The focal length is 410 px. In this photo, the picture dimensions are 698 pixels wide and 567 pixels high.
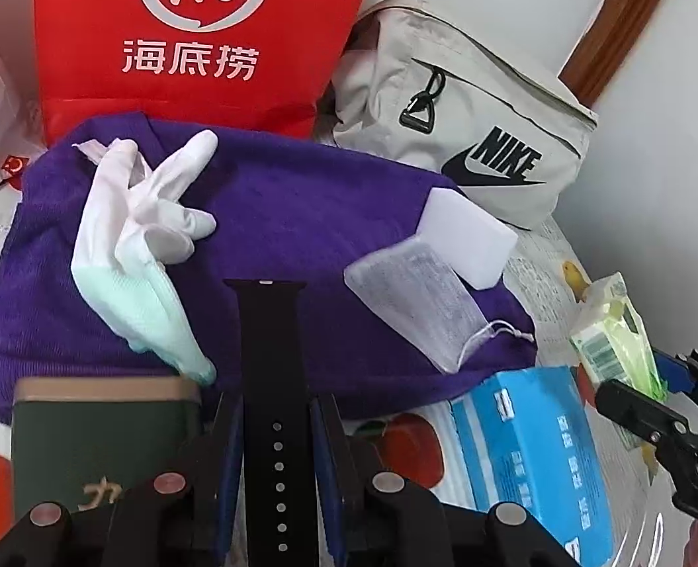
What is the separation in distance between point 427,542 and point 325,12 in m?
0.30

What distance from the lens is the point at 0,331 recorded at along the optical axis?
0.460 feet

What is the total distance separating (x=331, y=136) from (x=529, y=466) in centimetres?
35.3

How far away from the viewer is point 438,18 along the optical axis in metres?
0.31

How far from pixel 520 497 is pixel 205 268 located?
0.804 ft

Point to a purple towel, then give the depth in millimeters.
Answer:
(316,212), 324 millimeters

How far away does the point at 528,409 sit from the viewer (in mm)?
228

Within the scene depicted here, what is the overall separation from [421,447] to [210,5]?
12.64 inches

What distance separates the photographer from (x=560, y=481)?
20.7cm

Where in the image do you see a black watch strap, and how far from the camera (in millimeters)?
(275, 438), 111 millimeters

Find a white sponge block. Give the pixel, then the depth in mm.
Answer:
[465,233], 319 mm

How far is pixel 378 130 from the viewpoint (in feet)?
1.18

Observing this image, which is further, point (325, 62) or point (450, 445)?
point (325, 62)

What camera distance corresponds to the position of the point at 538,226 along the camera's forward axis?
497mm

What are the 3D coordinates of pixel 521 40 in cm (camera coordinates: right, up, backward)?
(27.1, 35.6, -48.7)

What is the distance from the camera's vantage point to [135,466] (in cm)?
12.0

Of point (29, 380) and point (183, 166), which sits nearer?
point (29, 380)

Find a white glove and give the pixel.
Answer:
(144, 219)

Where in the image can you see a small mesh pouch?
[415,298]

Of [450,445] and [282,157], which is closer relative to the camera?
[450,445]

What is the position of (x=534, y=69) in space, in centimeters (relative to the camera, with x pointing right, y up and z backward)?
(21.5, 23.4, -37.3)

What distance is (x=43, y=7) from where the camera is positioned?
16.0 cm
